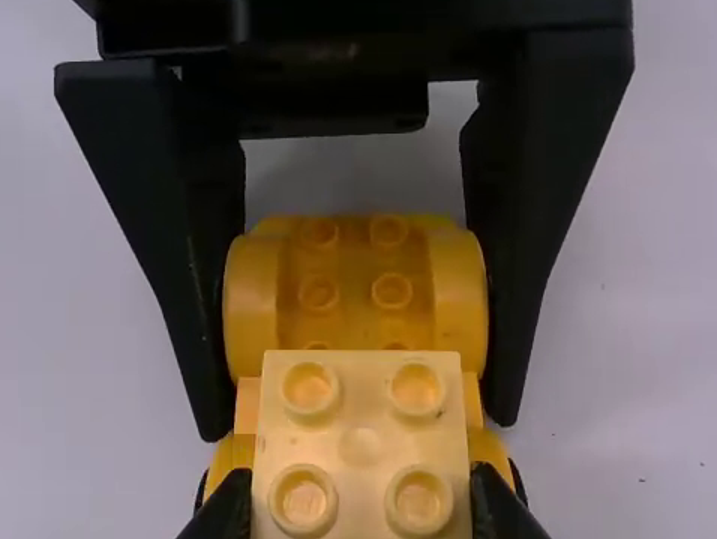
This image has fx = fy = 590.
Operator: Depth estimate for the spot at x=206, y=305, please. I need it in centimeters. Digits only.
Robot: 11.5
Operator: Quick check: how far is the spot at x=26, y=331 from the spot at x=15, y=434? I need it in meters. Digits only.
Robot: 0.029
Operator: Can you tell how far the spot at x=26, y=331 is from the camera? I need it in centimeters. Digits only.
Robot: 15.7
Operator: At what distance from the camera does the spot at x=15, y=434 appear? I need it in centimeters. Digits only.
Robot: 14.3
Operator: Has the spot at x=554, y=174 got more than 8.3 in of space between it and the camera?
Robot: no
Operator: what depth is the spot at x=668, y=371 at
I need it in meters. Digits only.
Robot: 0.143
